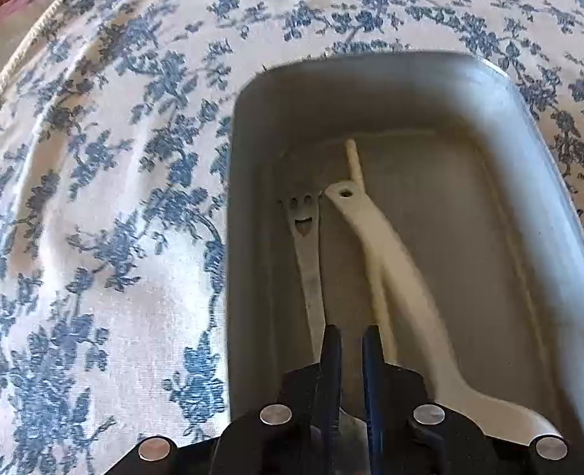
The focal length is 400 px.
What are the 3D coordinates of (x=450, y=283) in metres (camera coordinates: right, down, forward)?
(0.068, 0.020, 0.161)

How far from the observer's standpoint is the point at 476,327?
0.491ft

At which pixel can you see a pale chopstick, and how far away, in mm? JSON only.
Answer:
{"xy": [355, 163], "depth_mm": 193}

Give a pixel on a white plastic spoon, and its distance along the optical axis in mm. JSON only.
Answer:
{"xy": [397, 278], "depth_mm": 143}

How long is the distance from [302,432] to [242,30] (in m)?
0.29

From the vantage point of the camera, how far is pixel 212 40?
10.89 inches

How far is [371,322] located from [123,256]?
13.1cm

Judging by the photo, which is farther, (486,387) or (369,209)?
(369,209)

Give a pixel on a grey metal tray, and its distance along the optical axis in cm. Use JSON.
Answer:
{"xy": [513, 172], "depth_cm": 15.7}

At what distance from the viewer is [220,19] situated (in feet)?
0.96

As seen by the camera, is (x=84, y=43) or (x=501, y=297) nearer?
(x=501, y=297)

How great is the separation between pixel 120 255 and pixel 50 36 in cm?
36.1

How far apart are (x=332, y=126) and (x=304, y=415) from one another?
0.488ft

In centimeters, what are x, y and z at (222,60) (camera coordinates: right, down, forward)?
(-5.4, -12.6, 26.2)

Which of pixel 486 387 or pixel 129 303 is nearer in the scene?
pixel 486 387

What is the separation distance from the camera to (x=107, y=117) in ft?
0.84

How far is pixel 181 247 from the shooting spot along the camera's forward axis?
192 millimetres

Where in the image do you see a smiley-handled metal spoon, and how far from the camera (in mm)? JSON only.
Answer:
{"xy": [308, 247], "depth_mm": 179}

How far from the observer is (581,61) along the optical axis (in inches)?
8.69

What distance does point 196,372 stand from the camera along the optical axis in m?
0.16

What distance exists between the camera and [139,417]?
6.11 inches
